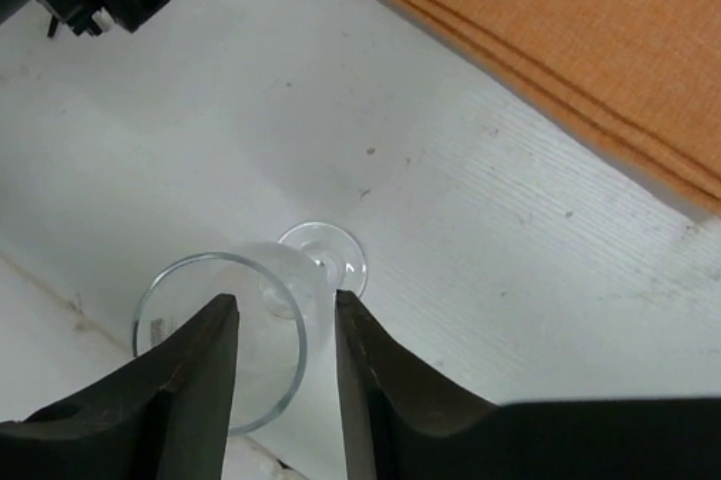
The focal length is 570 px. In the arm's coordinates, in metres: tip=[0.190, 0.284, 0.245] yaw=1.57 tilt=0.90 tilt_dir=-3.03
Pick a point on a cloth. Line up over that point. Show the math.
Cloth: pixel (606, 6)
Spot straight below the gripper: (346, 261)
Gap right in the image ~ 0.158 m
Gap up in the image ~ 0.149 m
Image right, in the arm's axes = (cos(yaw), sin(yaw)) = (cos(1.57), sin(1.57)) = (0.001, 1.000)
Image up, in the arm's axes = (-sin(yaw), cos(yaw)) = (-1.000, 0.001)
Move = gap right * image right + gap up * image up = 0.158 * (0.001, 1.000) + 0.149 * (-1.000, 0.001) = (-0.149, 0.158) m
Target = tip + move = (0.190, 0.284) + (-0.149, 0.158) = (0.041, 0.442) m
Distance to move = sqrt((-0.149)**2 + 0.158**2) = 0.217 m
Lined up already (within 0.02 m)? 0.217 >= 0.02, so no
